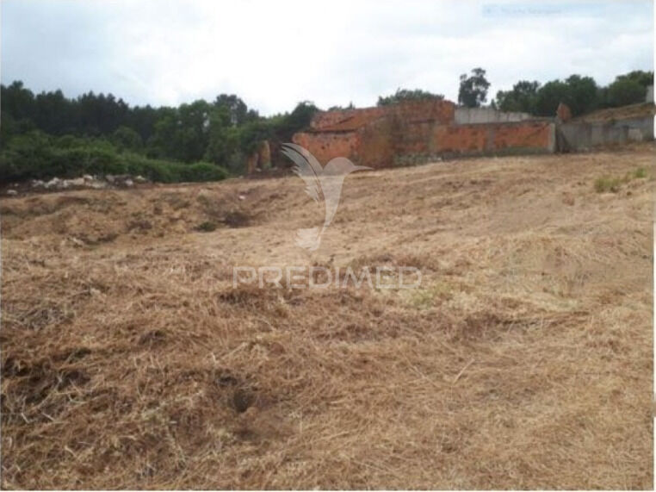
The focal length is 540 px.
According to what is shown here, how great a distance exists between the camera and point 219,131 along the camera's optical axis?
2952 centimetres

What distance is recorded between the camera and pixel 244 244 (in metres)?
6.98

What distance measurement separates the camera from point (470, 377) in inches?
117

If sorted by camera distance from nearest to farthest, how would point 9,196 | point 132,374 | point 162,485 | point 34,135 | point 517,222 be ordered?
1. point 162,485
2. point 132,374
3. point 517,222
4. point 9,196
5. point 34,135

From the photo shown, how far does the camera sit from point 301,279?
177 inches

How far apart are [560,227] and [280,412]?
4390 mm

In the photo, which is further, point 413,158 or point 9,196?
point 413,158

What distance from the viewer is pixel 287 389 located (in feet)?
9.09

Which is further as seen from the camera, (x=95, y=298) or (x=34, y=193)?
(x=34, y=193)

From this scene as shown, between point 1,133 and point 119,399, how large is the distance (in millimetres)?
23330

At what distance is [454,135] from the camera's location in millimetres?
14672

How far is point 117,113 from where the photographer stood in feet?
127

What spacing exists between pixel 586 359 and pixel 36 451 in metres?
2.85

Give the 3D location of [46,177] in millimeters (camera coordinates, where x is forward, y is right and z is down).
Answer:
(15531, -8037, -1969)

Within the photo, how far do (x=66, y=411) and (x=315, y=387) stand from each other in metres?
1.17

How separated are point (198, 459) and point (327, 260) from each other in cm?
341

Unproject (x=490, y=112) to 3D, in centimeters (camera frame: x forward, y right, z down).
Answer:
(2152, 643, -529)

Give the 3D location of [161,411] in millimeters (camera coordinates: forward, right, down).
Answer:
(2455, -753, 747)

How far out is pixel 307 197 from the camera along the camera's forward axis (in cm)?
1045

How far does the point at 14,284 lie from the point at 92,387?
1.12m

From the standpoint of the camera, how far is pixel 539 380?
2.91 m

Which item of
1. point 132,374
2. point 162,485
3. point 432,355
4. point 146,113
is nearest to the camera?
point 162,485

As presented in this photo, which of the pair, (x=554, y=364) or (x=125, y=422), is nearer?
(x=125, y=422)
